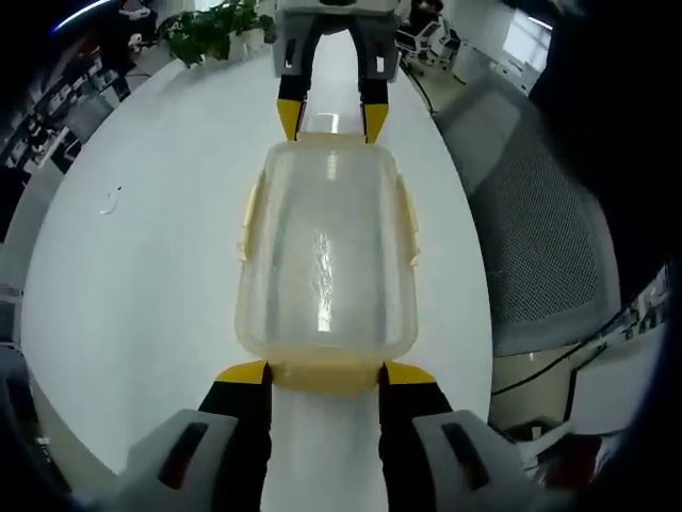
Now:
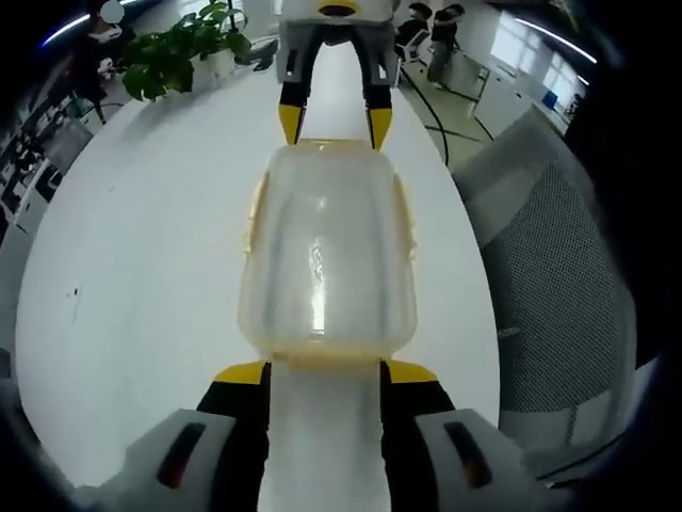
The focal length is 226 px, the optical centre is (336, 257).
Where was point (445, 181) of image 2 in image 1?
[426, 119]
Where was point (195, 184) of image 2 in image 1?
[242, 111]
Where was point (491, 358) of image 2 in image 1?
[465, 219]
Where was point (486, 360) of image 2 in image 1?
[460, 218]
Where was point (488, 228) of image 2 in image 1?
[460, 149]
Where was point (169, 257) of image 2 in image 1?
[222, 147]
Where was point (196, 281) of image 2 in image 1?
[245, 156]
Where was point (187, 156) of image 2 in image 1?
[232, 98]
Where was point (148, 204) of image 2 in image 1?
[201, 124]
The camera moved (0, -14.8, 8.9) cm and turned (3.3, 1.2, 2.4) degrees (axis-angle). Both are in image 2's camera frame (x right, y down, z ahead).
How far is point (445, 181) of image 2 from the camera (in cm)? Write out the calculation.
In image 1: (426, 119)
Lens distortion: too large to triangulate
Depth ~ 28.6 cm
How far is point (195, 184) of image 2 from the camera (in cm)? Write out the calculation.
In image 1: (242, 111)
Lens distortion: too large to triangulate
Depth ~ 25.8 cm
